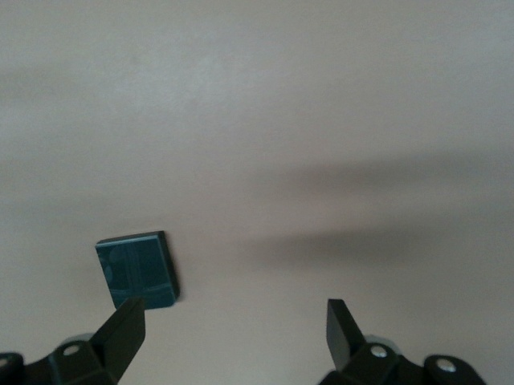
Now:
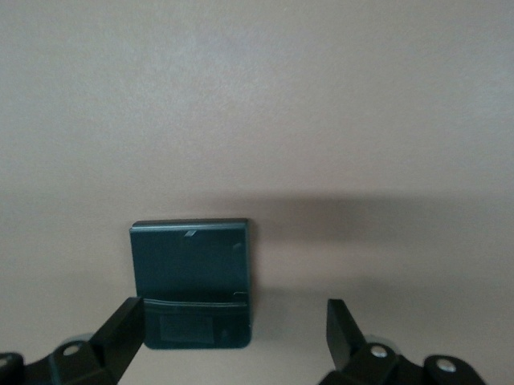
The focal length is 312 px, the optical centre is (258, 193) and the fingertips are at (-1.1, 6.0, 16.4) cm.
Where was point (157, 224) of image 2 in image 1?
[118, 239]
